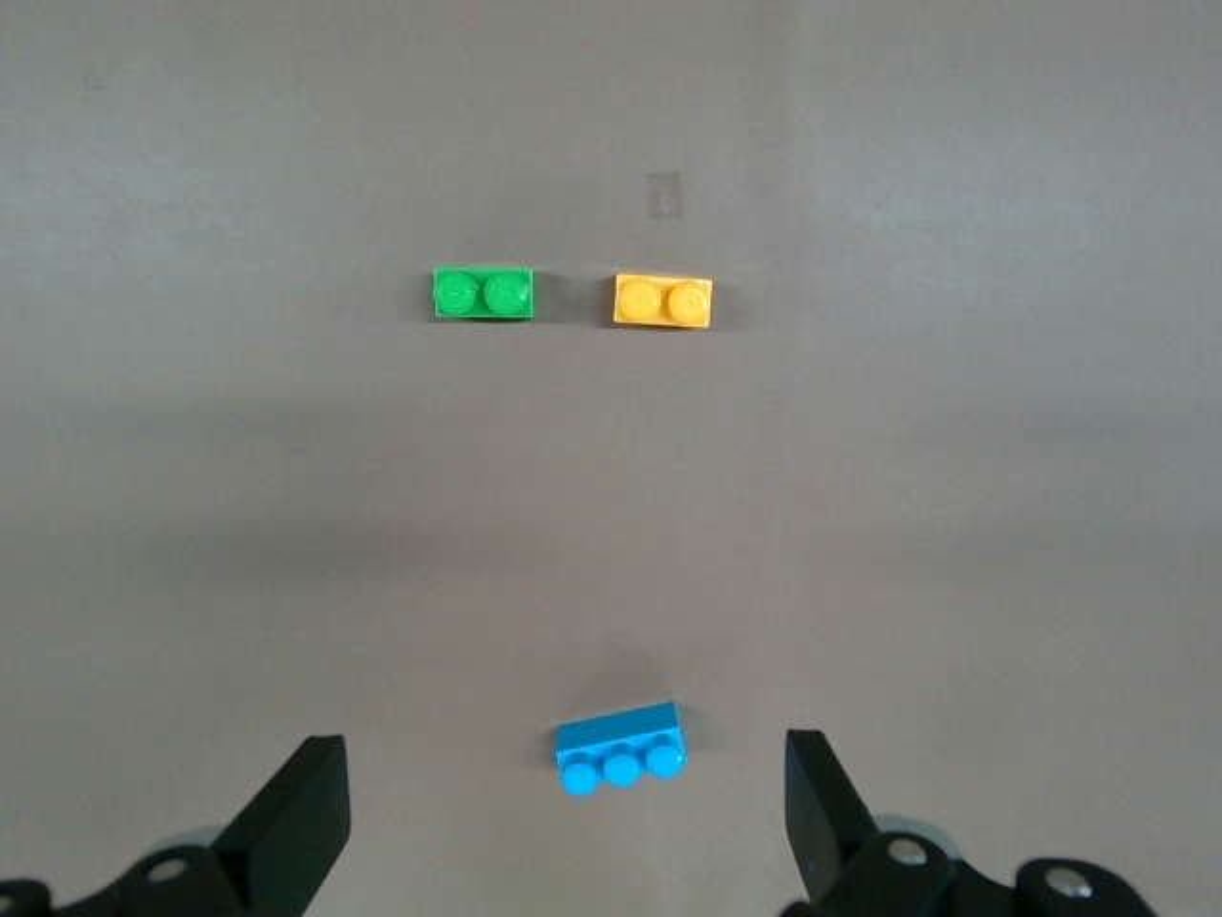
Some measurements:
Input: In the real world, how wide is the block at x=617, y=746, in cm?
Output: roughly 5.4cm
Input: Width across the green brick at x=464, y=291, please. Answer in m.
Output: Probably around 0.031m.
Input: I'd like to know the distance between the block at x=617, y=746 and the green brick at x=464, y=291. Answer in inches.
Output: The distance is about 13.4in.
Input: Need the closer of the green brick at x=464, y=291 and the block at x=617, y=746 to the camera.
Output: Pretty sure it's the green brick.
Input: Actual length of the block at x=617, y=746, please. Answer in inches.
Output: Roughly 3.7in.
